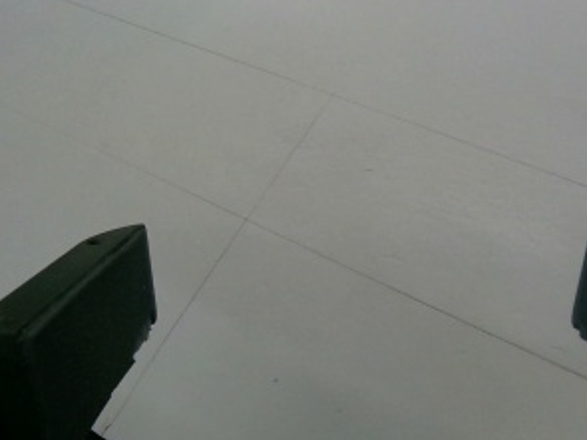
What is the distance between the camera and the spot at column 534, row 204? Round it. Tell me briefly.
8 inches.

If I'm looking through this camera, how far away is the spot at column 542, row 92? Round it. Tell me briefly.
9 inches.

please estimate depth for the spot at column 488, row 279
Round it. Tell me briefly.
Roughly 8 inches.

